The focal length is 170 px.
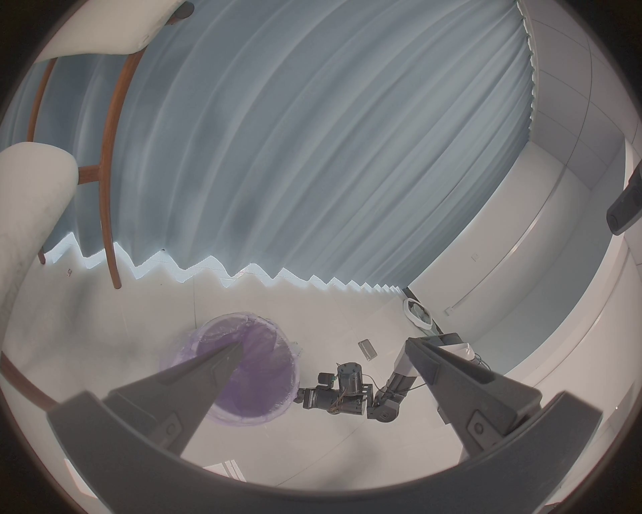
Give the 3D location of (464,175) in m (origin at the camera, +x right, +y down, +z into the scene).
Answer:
(0.985, -0.566, 0.915)

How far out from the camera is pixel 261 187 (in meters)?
0.538

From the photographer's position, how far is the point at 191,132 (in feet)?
1.059

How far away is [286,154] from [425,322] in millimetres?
2049

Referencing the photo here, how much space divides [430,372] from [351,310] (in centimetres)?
112.5

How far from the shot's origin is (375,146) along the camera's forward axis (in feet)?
1.808

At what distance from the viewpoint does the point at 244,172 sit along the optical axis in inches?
18.54

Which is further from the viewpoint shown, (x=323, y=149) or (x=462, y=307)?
(x=462, y=307)

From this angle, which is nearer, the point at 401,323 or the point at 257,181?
the point at 257,181

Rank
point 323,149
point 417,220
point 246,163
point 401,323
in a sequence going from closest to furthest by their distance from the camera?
1. point 246,163
2. point 323,149
3. point 417,220
4. point 401,323

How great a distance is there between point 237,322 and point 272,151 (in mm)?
492

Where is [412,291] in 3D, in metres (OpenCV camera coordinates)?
(1.192, 0.444, 2.087)

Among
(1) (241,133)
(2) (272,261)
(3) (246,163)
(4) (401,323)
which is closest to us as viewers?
(1) (241,133)

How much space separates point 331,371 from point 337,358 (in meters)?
0.083

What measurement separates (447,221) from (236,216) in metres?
1.574

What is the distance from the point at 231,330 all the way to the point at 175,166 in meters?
0.461

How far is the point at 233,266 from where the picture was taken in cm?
66.9

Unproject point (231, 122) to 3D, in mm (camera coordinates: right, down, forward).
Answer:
(-211, -319, 318)

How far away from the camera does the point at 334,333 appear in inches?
34.36

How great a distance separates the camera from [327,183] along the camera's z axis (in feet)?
2.088

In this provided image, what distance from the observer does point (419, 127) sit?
558 mm

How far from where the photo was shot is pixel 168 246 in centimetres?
51.2

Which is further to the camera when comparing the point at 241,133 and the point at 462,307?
the point at 462,307
